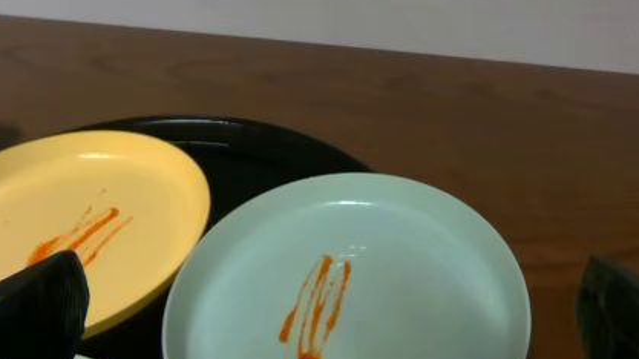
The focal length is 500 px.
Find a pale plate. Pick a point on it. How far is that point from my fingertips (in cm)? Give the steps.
Where the fingertips would meet: pixel (323, 299), depth ≈ 9.5 cm
Pale plate: pixel (429, 335), depth ≈ 26.3 cm
Ahead = object depth - fingertip depth = 26.3 - 9.5 = 16.8 cm
Right of the fingertips ≈ 5.6 cm
Down from the fingertips ≈ 8.1 cm
Straight-line distance = √(ahead² + right² + down²) = √(16.8² + 5.6² + 8.1²) = 19.5 cm
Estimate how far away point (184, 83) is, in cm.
51.7
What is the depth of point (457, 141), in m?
0.451
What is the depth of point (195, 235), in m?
0.312
